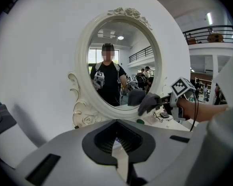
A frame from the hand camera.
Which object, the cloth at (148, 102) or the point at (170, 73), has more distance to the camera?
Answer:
the point at (170, 73)
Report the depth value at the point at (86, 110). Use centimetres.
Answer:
25.7 centimetres
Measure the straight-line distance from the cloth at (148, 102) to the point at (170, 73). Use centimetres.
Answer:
37.2 centimetres
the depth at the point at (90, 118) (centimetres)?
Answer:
26.6 centimetres
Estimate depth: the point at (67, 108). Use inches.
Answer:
9.2 inches
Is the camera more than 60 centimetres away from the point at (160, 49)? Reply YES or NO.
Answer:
NO
